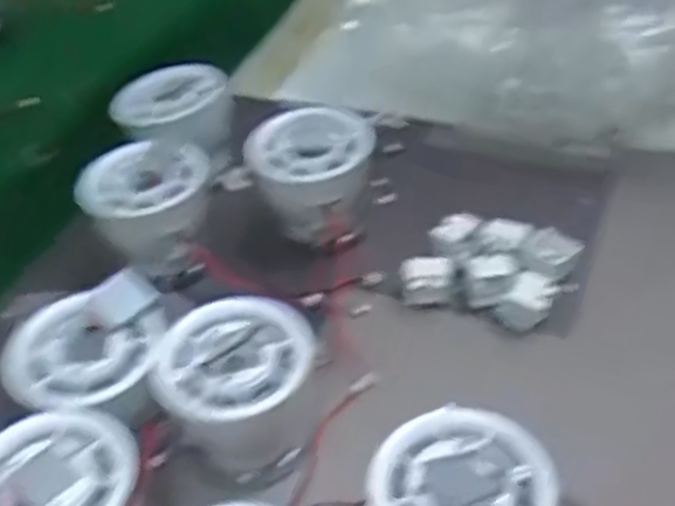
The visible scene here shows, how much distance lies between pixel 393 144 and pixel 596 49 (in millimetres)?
126

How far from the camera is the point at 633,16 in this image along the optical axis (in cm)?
46.5

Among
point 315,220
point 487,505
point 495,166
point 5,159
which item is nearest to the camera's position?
point 487,505

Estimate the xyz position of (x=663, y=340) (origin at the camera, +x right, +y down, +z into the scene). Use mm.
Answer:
(188, 51, 475)

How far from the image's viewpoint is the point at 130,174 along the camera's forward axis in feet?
1.302

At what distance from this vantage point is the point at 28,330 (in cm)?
32.5

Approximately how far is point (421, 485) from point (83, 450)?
118 mm

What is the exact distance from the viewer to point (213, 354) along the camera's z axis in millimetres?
313

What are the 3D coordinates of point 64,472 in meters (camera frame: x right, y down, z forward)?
(-0.094, 0.076, 0.277)

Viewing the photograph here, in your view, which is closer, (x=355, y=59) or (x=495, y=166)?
(x=495, y=166)

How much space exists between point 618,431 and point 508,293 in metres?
0.183

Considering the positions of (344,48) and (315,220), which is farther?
(344,48)

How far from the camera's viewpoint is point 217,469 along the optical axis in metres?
0.331

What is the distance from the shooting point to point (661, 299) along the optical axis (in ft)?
1.518

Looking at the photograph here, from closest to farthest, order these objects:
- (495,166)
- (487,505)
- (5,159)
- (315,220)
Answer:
(487,505), (315,220), (495,166), (5,159)

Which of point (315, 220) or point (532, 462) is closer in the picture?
point (532, 462)

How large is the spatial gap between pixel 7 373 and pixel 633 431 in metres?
0.366

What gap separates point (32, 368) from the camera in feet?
1.025

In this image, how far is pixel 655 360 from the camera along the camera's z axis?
482 millimetres

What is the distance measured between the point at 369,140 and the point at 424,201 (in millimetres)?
70

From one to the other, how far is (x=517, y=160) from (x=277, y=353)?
21.7 cm

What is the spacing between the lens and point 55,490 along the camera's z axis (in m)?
0.273

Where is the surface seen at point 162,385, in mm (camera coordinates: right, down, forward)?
(-65, 49, 301)
